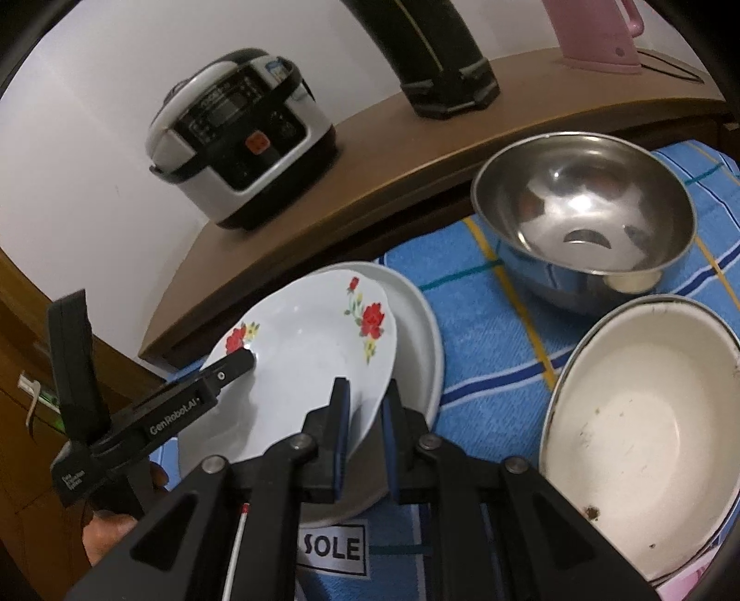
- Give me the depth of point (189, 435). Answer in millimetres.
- It's 167mm away.
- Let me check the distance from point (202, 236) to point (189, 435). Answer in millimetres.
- 512mm or so.
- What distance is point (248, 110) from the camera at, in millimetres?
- Roughly 213mm from the viewpoint.
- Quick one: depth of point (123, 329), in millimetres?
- Depth: 367mm.
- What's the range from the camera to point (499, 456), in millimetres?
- It's about 108mm away.
